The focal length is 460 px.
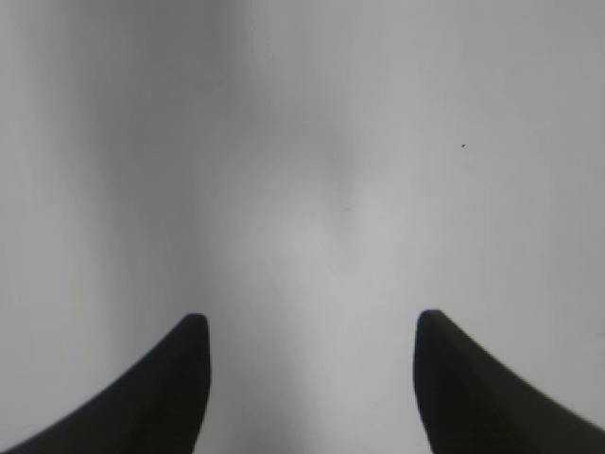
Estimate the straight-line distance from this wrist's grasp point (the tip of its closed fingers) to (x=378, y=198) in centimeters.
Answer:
13.5

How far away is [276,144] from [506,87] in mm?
116

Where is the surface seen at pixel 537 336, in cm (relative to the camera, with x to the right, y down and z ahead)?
(12.9, 6.9, 25.8)

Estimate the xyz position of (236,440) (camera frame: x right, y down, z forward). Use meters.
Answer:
(-0.039, 0.137, 0.280)

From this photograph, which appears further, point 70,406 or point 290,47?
point 70,406

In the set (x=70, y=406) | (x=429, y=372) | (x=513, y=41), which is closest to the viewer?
(x=429, y=372)

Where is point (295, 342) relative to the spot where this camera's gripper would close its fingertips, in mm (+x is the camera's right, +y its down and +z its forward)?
(-6, 43, 144)

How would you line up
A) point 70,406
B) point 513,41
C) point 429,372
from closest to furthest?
1. point 429,372
2. point 513,41
3. point 70,406

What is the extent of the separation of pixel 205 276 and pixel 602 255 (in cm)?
21.2

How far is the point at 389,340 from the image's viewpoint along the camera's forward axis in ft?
0.86

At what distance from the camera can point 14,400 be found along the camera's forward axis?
0.911 feet

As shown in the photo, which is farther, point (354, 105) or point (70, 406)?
point (70, 406)

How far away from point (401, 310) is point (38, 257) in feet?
0.66

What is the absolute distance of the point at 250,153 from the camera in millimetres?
240

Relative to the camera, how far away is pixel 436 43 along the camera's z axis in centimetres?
22.5

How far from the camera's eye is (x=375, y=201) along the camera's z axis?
0.24 meters

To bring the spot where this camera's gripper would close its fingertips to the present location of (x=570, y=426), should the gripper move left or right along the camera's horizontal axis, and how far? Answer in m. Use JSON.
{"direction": "right", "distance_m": 0.039}

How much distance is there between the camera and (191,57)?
0.756ft

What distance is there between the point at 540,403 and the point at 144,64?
22.0 centimetres

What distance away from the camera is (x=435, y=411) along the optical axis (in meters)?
0.10

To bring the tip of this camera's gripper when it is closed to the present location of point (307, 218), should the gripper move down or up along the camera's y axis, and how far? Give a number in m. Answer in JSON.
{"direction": "up", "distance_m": 0.028}

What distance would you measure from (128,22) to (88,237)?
4.48 inches

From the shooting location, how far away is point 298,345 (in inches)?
10.43

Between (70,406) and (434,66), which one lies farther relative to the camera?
(70,406)

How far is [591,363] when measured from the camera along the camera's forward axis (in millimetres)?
261

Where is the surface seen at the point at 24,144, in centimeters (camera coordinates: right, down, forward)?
(-14.4, -3.5, 24.3)

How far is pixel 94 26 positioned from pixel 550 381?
1.006ft
